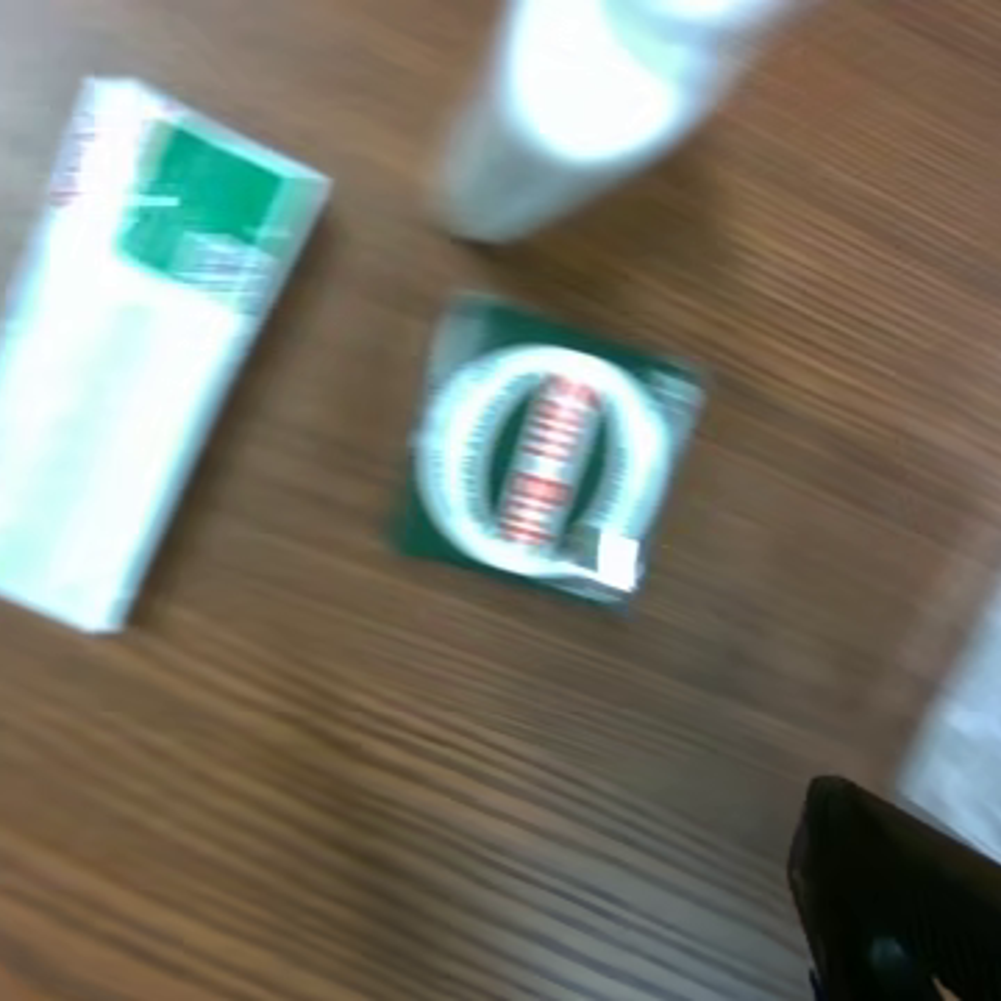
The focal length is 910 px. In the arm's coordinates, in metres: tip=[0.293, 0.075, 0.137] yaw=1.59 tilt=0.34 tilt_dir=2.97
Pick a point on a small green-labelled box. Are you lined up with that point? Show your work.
Small green-labelled box: pixel (557, 426)
Where the gripper would land: (324, 558)
Gap right in the image ≈ 0.055 m
Gap up in the image ≈ 0.037 m
Image right, in the arm's axes = (cos(yaw), sin(yaw)) = (cos(1.59), sin(1.59)) = (-0.019, 1.000)
Image up, in the arm's axes = (-sin(yaw), cos(yaw)) = (-1.000, -0.019)
Move = gap right × image right + gap up × image up = 0.055 × (-0.019, 1.000) + 0.037 × (-1.000, -0.019) = (-0.038, 0.054) m
New position = tip + move = (0.293, 0.075) + (-0.038, 0.054) = (0.255, 0.129) m
Length of the move = √((-0.038)² + 0.054²) = 0.066 m
Lined up (within 0.02 m)? 0.066 ≥ 0.02, so no
